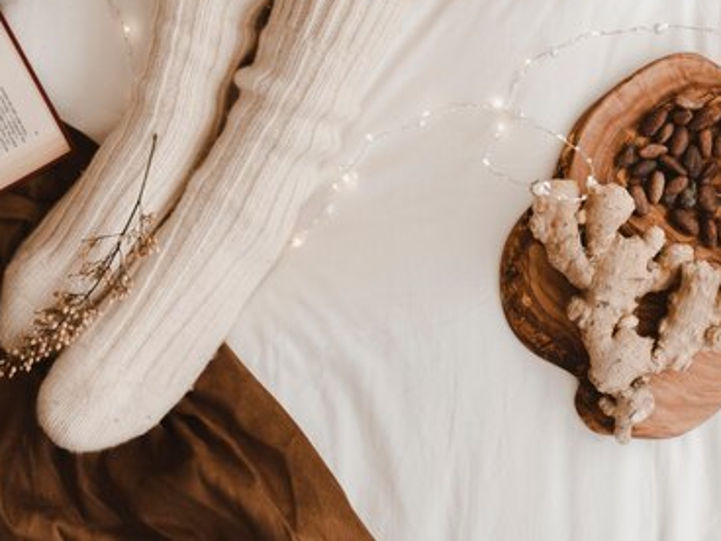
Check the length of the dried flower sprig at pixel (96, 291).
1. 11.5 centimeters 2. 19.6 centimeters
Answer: 2. 19.6 centimeters
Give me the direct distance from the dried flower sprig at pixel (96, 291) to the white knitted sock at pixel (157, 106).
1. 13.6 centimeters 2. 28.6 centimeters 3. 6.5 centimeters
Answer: 1. 13.6 centimeters
